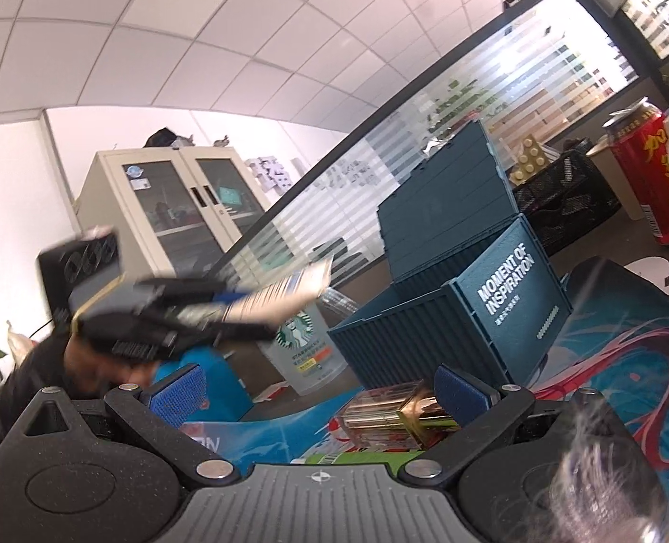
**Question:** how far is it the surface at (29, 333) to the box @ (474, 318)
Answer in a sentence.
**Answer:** A straight line from the surface at (29, 333) to the box @ (474, 318) would be 152.6 centimeters long.

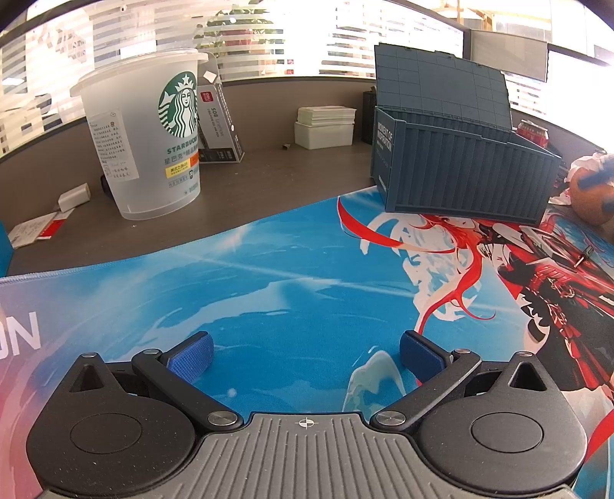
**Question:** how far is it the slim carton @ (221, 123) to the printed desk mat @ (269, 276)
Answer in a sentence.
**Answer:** A straight line from the slim carton @ (221, 123) to the printed desk mat @ (269, 276) would be 27.6 centimeters long.

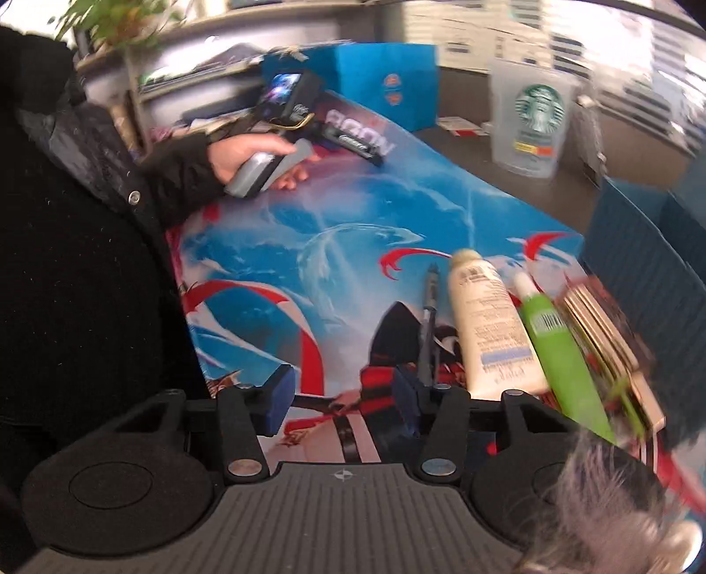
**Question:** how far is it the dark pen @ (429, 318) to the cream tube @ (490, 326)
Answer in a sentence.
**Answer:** A straight line from the dark pen @ (429, 318) to the cream tube @ (490, 326) would be 5.0 centimeters long.

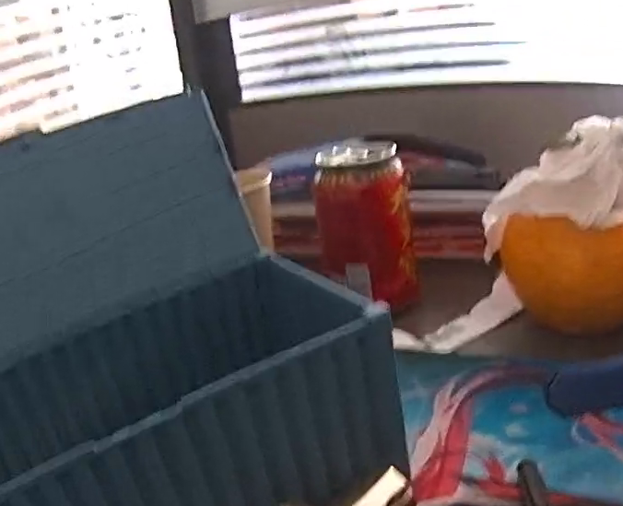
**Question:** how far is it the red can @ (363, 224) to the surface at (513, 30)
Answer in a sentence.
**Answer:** A straight line from the red can @ (363, 224) to the surface at (513, 30) would be 29.3 centimeters long.

